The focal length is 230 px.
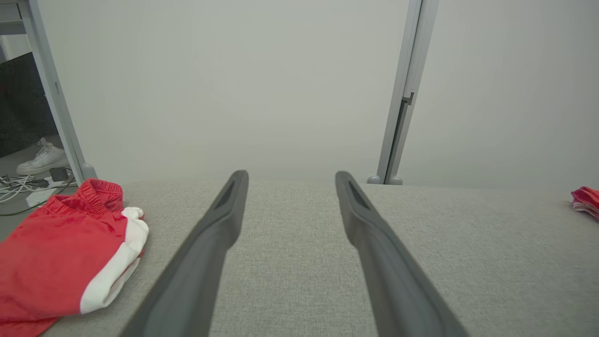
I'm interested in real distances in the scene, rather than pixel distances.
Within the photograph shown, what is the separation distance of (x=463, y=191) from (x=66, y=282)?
0.575m

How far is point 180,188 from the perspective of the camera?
416 mm

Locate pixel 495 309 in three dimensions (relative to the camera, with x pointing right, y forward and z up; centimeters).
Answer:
(18.9, 20.7, -14.1)

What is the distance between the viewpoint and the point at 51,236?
0.248 m

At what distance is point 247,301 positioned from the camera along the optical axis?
21.2 cm

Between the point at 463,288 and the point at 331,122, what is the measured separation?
1.673 feet

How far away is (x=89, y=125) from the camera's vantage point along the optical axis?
69.1cm

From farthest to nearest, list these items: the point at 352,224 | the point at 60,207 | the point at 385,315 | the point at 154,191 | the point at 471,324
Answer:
the point at 154,191, the point at 60,207, the point at 471,324, the point at 352,224, the point at 385,315

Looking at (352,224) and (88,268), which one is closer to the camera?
(352,224)

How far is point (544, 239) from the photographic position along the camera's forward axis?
0.296 metres

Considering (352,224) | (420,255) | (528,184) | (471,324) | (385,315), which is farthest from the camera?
(528,184)

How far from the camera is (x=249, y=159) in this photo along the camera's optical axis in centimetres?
72.4

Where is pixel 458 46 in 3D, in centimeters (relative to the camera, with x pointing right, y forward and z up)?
(41.4, 57.3, 30.1)

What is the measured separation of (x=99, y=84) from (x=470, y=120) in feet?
3.543

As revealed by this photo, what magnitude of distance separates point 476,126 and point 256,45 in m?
0.667

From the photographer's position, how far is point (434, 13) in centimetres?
54.6

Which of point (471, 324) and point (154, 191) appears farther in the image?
point (154, 191)

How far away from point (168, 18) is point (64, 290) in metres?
0.626

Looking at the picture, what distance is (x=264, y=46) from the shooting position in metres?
0.590

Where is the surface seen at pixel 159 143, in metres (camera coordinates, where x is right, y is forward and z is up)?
(-0.437, 0.709, 0.058)

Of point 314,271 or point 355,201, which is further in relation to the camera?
point 314,271

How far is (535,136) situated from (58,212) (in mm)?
1111

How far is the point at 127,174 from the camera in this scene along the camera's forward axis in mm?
760
